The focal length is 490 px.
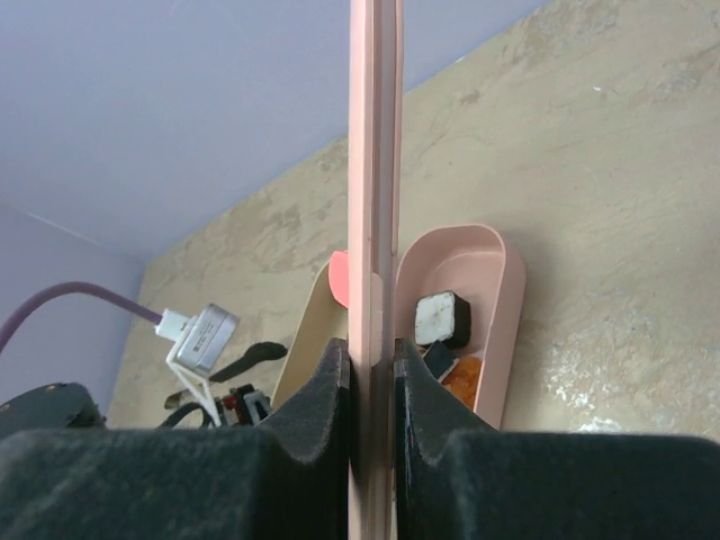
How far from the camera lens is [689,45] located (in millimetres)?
361

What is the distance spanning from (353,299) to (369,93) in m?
0.05

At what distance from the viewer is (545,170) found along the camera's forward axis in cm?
40.7

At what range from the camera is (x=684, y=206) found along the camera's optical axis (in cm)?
31.9

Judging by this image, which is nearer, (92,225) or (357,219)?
(357,219)

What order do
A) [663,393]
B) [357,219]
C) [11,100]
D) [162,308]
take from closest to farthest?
1. [357,219]
2. [663,393]
3. [11,100]
4. [162,308]

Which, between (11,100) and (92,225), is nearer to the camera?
(11,100)

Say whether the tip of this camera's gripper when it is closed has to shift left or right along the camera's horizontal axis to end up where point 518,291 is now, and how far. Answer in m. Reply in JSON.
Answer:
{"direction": "right", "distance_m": 0.115}

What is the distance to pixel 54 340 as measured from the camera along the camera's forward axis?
0.81 metres

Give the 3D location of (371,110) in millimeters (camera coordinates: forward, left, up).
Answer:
(108, -3, 35)

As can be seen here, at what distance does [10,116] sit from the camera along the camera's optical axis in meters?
0.65

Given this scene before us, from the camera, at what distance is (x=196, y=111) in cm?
62.9

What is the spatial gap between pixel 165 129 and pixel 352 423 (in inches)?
26.06

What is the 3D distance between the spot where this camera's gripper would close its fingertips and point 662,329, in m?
0.24

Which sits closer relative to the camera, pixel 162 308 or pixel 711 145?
pixel 711 145

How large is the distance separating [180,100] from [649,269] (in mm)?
553

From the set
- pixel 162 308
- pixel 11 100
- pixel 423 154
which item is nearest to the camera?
pixel 423 154

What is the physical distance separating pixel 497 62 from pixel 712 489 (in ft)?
1.75

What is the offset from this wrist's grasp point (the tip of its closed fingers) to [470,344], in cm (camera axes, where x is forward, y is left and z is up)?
(23.9, -8.4, -3.2)

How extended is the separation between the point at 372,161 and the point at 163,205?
2.506ft

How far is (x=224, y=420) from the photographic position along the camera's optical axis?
12.06 inches

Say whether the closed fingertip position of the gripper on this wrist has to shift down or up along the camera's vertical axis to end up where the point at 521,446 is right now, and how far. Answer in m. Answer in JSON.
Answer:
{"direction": "up", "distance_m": 0.016}

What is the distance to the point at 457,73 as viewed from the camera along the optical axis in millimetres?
537

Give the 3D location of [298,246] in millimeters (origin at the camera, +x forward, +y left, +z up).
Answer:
(613, 76, 29)

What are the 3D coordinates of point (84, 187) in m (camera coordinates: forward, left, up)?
(0.768, 0.424, 0.127)

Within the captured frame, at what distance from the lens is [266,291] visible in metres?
0.62

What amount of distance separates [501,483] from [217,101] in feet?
2.13
